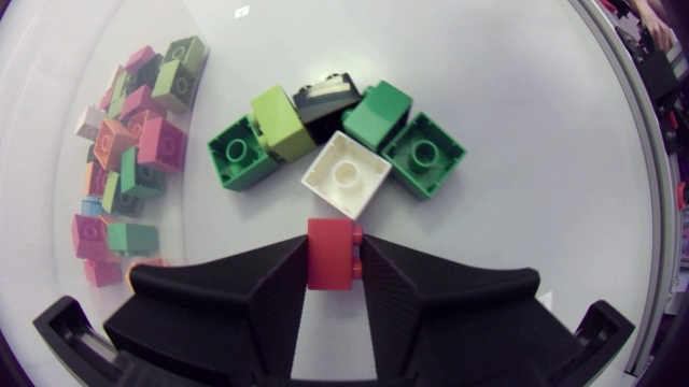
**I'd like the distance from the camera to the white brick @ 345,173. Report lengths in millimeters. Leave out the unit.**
116

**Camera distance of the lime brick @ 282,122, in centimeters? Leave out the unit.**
11.6

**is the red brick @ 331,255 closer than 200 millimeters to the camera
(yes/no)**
yes

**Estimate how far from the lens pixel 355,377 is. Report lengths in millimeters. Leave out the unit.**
110

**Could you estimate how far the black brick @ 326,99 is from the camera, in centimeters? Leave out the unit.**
11.5

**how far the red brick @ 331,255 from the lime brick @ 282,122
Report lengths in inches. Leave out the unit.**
2.6

